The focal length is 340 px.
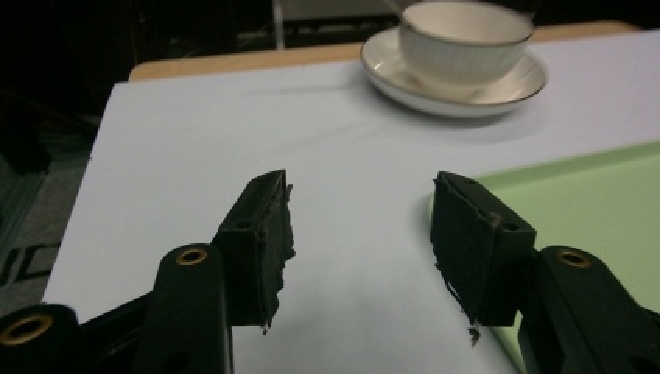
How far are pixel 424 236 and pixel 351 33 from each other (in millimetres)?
2116

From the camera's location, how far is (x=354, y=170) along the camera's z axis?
25.3 cm

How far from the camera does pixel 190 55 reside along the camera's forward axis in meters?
1.832

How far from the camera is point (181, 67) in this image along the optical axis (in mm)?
417

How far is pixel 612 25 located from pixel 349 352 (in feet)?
2.403

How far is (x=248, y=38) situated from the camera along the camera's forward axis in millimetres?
1952

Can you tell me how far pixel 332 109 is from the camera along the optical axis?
316mm

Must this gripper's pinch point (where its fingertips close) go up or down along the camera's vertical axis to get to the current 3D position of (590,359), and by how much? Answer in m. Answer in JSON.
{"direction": "down", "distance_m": 0.018}

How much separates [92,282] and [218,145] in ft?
0.423

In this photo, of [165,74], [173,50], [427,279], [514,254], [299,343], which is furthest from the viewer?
[173,50]

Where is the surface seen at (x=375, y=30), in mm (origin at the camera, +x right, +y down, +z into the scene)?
(301, -992, 2134)

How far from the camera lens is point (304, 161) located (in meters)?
0.259

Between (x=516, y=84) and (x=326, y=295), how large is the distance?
27.4 centimetres

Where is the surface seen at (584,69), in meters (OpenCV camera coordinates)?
(0.309, -0.141, 0.403)

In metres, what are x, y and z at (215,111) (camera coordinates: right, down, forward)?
(-0.103, -0.068, 0.306)

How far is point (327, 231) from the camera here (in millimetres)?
210

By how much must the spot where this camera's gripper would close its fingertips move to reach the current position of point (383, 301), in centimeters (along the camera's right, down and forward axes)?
(1.9, 5.4, 6.6)

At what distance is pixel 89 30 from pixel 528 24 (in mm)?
1402

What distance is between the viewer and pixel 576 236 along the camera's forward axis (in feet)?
0.690

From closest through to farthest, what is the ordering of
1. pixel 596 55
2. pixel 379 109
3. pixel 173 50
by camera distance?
pixel 379 109 < pixel 596 55 < pixel 173 50

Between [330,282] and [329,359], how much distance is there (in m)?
0.040

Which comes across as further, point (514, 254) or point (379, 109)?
point (379, 109)

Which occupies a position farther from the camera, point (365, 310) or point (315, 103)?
point (315, 103)

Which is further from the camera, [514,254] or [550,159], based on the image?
[550,159]

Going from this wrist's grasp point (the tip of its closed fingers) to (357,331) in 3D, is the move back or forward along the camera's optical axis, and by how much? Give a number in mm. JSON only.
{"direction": "forward", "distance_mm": 54}

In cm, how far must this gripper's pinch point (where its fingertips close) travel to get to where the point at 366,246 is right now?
9.6

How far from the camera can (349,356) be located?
158 mm
